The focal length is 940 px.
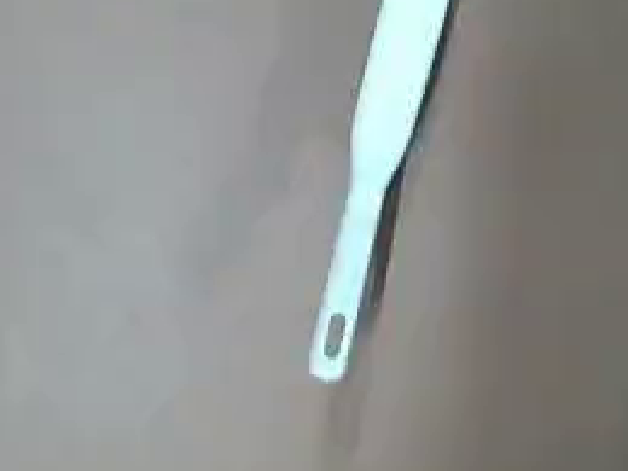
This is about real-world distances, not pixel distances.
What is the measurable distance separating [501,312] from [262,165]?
0.642 ft

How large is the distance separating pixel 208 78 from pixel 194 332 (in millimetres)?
176

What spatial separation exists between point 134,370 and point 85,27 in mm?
238

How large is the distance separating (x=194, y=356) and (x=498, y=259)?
22.4 cm

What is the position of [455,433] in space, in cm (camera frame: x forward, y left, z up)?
(67.5, -10.3, -14.4)

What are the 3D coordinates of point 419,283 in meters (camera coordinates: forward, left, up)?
(0.651, -0.074, -0.034)

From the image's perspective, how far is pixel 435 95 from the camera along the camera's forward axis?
623 mm

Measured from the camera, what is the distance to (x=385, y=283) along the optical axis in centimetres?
65.2

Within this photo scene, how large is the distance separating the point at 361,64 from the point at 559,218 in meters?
0.172

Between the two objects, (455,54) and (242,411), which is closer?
(455,54)

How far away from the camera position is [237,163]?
637 millimetres

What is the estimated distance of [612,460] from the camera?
676 millimetres

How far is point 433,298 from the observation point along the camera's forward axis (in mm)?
653

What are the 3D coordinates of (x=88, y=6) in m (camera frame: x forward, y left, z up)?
(0.618, 0.146, 0.149)

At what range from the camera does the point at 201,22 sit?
618 mm

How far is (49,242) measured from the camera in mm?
653

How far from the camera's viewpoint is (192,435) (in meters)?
0.681

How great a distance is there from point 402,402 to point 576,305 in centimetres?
14.1

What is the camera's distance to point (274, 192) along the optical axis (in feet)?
2.101
